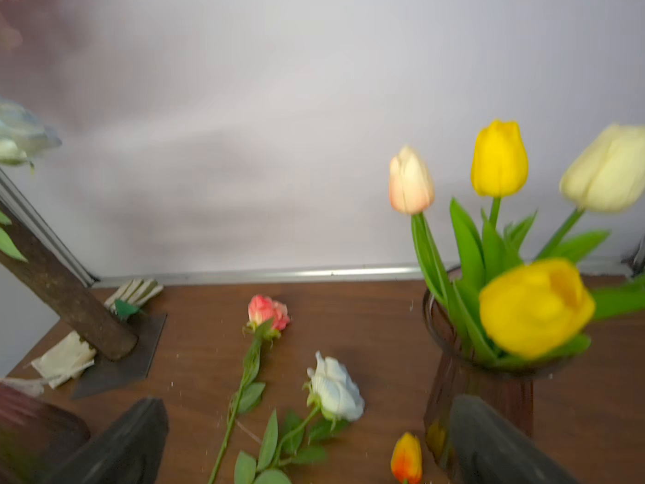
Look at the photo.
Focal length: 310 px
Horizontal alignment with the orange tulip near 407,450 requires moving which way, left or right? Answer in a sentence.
To line up with the orange tulip near 407,450, the gripper must shift right.
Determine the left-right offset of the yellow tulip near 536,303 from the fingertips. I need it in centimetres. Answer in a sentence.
The lateral move that lines the hand up with the yellow tulip near 536,303 is 9.2 cm right.
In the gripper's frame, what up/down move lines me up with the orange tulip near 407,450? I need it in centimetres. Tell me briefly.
Move the gripper 26.1 cm down.
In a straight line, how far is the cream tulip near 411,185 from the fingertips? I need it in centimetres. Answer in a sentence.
Measured at the fingertips, my distance to the cream tulip near 411,185 is 18.1 cm.
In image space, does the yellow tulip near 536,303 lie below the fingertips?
No.
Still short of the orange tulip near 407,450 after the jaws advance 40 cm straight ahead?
No.
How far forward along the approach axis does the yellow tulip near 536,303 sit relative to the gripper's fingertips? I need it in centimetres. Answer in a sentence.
The fingertips would come level with the yellow tulip near 536,303 after a forward move of 4.0 cm.
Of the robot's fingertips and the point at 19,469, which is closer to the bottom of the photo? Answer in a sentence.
The point at 19,469 is closer to the bottom edge than the robot's fingertips.
